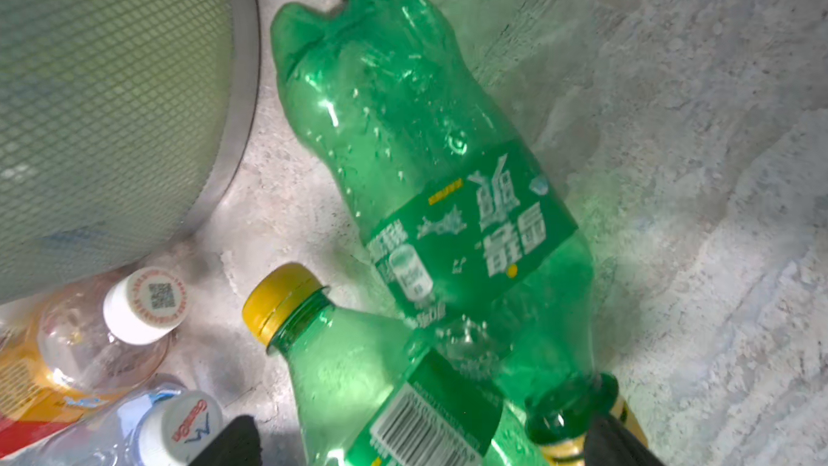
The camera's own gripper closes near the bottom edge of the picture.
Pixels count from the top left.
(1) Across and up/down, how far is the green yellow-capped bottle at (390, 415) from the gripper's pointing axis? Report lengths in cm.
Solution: Left by 0.8 cm, down by 2.1 cm
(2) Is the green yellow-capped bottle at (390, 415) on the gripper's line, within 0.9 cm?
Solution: No
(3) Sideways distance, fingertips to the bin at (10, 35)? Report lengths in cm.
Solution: Left by 9.9 cm
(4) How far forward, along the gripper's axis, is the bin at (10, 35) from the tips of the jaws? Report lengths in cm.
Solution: 4.2 cm
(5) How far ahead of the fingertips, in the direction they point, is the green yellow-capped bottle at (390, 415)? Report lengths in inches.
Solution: 0.9 in
